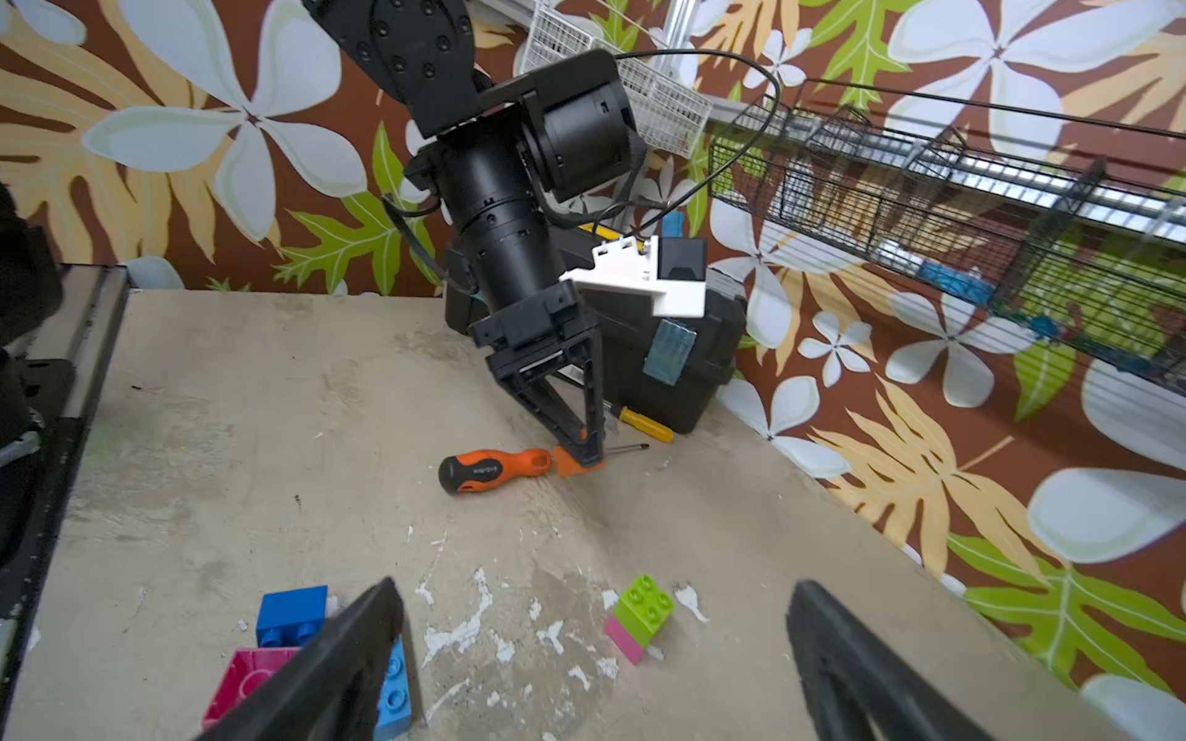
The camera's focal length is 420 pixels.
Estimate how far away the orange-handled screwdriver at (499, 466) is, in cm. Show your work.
Physical size ~ 11.1 cm
Opposite edges: (439, 480), (552, 455)
Apparent size = sqrt((552 - 439)**2 + (480 - 455)**2) = 116 px
Depth = focal length * physical size / apparent size = 420 * 11.1 / 116 = 40.2 cm
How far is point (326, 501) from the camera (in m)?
0.33
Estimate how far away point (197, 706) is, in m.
0.21
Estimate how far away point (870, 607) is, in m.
0.42
